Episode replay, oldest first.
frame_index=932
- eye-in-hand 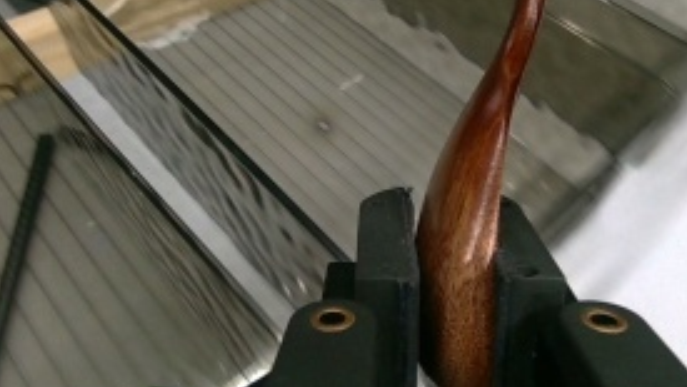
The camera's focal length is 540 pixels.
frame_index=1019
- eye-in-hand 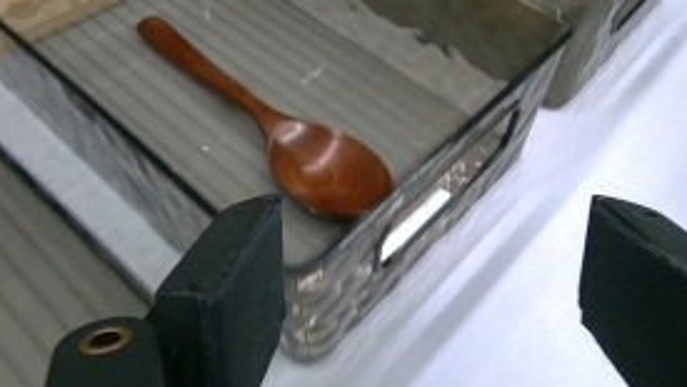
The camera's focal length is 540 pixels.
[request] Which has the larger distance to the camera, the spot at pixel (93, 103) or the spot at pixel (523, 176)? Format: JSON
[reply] {"result": "spot at pixel (523, 176)"}
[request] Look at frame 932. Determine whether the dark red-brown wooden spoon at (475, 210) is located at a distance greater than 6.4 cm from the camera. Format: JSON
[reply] {"result": true}
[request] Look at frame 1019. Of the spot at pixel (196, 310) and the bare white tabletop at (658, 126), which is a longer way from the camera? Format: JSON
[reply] {"result": "bare white tabletop at (658, 126)"}
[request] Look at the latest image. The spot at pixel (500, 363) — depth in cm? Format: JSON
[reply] {"result_cm": 20.3}
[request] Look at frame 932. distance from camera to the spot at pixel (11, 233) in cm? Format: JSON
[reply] {"result_cm": 24.0}
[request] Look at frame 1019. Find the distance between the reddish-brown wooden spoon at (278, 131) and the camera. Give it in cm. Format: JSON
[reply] {"result_cm": 25.4}
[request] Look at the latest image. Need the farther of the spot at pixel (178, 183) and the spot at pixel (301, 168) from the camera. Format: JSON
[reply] {"result": "spot at pixel (301, 168)"}
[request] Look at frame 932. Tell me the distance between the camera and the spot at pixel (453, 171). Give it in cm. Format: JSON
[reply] {"result_cm": 8.6}
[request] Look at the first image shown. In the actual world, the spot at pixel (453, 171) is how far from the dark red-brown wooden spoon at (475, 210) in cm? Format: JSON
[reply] {"result_cm": 0.8}
